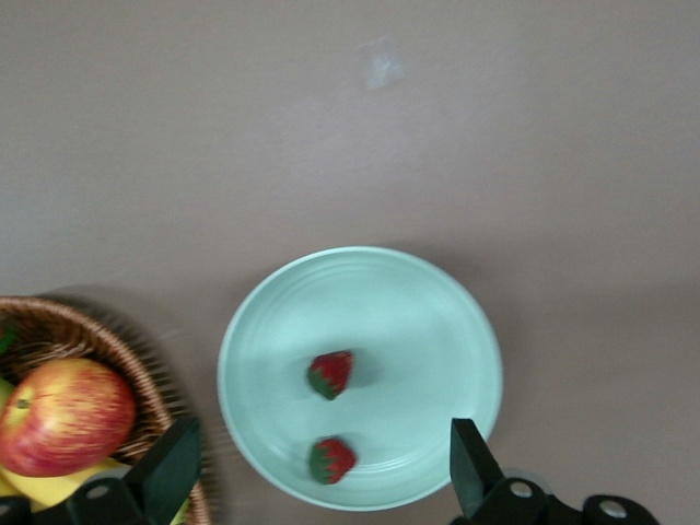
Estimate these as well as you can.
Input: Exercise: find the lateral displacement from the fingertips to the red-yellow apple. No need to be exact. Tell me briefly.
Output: 0.17 m to the left to line up with the red-yellow apple.
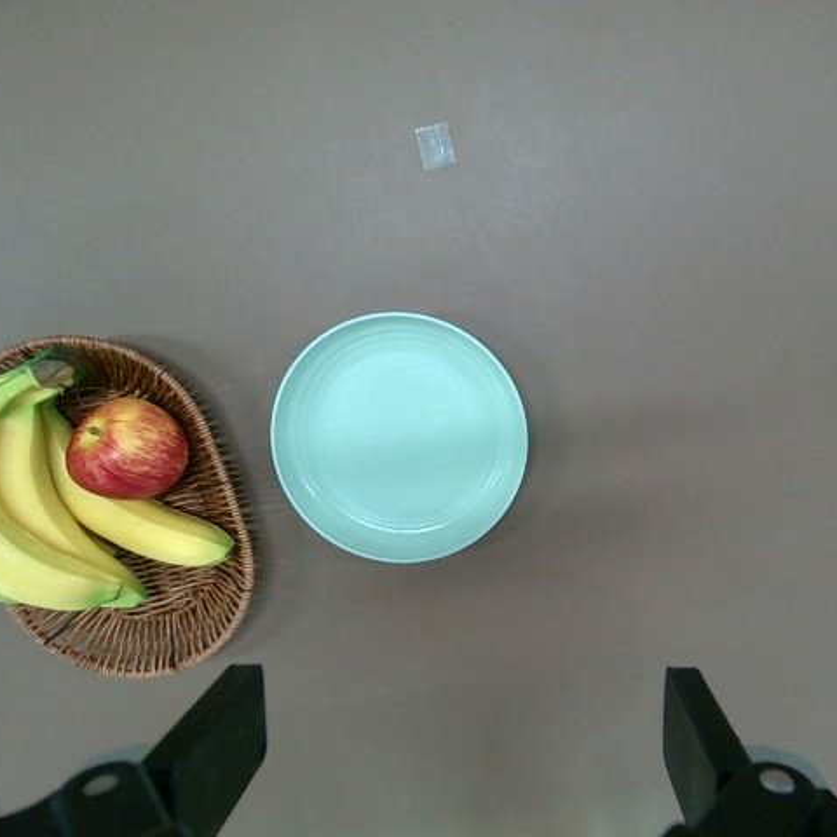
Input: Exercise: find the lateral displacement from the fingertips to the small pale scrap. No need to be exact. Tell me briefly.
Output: 0.04 m to the left to line up with the small pale scrap.
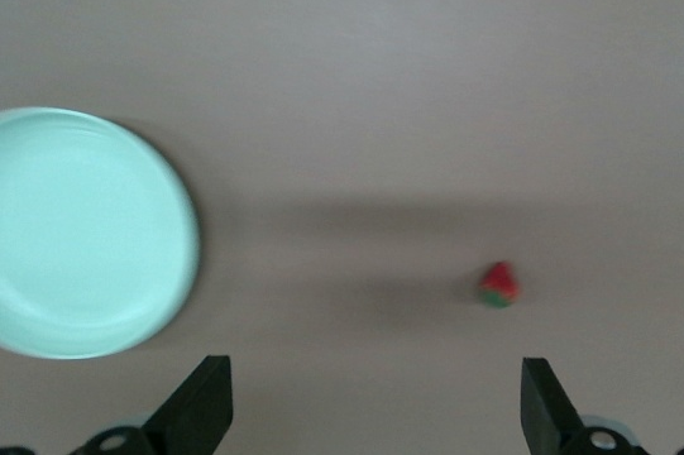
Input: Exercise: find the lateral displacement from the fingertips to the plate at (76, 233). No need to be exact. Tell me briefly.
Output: 0.26 m to the left to line up with the plate at (76, 233).
